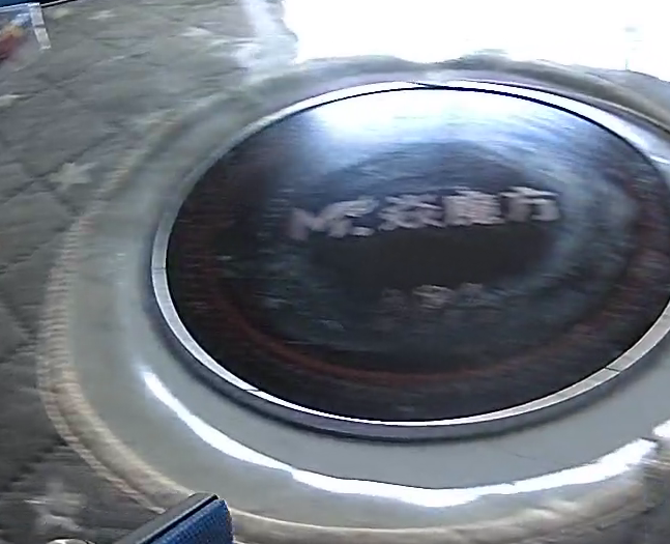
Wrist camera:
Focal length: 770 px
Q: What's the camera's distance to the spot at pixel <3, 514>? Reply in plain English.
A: Somewhere near 9.1 in.
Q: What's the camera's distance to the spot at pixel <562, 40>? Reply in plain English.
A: Somewhere near 17.5 in.
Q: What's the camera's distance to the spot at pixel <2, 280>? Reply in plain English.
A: Somewhere near 12.9 in.
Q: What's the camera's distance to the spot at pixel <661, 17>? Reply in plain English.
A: Somewhere near 18.4 in.
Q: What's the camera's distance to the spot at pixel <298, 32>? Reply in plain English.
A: Somewhere near 19.3 in.
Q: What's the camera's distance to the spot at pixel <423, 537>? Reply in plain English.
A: Somewhere near 8.2 in.
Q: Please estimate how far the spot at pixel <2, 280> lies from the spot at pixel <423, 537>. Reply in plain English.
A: Around 8.8 in, point to point.
